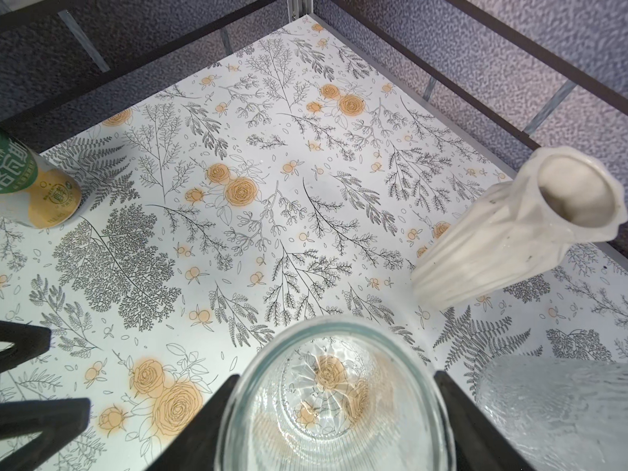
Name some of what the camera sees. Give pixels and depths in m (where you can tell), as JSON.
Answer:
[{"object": "white ribbed ceramic vase", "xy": [517, 232], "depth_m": 0.141}, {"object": "textured glass jar", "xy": [590, 411]}]

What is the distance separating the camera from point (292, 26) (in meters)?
0.458

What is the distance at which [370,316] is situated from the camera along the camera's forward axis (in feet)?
0.903

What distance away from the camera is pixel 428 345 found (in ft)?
0.864

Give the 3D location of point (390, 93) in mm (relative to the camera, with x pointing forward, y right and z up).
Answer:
(399, 120, 204)

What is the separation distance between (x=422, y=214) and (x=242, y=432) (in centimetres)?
30.5

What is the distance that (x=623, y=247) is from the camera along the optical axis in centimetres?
31.3

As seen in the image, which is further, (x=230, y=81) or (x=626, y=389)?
(x=230, y=81)

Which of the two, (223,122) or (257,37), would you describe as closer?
(223,122)

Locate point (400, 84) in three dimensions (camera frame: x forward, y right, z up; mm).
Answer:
(414, 140, 226)

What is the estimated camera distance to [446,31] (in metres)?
0.342

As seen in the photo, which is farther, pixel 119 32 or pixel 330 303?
pixel 119 32

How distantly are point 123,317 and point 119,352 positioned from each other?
0.101ft

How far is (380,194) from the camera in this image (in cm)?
33.2

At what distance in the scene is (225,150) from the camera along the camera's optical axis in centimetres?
36.0

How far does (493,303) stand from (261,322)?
0.253 metres

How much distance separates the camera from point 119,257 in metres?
0.305

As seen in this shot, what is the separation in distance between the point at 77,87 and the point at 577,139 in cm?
65.2
